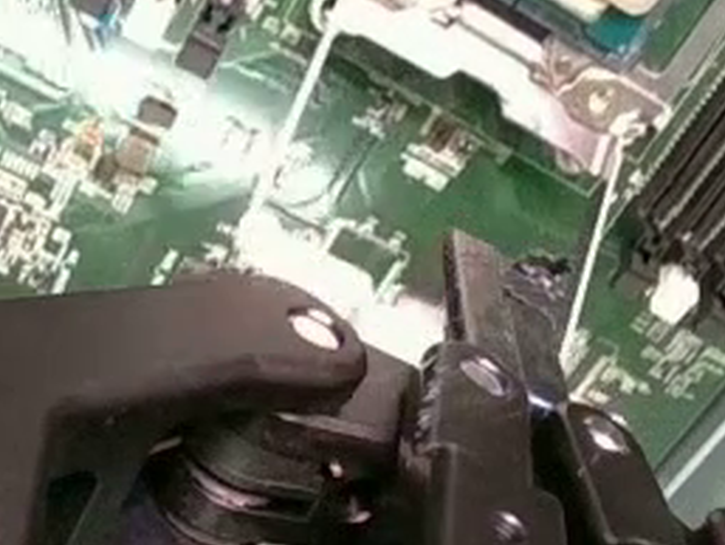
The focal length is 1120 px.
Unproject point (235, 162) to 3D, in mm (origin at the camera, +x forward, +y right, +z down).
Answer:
(230, -26, -22)

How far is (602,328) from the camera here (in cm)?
24.7

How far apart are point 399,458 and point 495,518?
0.019 m

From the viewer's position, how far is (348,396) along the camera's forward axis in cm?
11.4

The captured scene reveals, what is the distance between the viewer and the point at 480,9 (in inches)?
8.29

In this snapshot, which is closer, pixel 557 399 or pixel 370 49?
pixel 557 399

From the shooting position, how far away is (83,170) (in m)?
0.231

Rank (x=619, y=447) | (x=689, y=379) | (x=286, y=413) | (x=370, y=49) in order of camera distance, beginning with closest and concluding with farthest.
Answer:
(x=286, y=413) < (x=619, y=447) < (x=370, y=49) < (x=689, y=379)

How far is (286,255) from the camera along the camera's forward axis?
0.785ft

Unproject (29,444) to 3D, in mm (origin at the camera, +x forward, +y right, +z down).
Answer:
(78, -23, 12)

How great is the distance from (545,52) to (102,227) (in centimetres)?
9.7

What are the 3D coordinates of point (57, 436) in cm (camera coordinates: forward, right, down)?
(8.3, -2.3, 1.2)

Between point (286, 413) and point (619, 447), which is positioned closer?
point (286, 413)

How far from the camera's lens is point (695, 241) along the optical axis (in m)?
0.231

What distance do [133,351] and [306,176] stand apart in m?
0.139

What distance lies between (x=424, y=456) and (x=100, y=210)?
0.489 feet

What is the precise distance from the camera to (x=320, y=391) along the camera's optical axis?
10.8 centimetres

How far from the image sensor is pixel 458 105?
22.5 cm

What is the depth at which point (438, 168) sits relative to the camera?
0.230 meters

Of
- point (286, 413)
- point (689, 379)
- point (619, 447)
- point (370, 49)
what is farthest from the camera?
point (689, 379)

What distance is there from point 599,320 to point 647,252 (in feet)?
0.091

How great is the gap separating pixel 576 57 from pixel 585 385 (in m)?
0.077

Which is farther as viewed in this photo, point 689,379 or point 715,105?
point 689,379
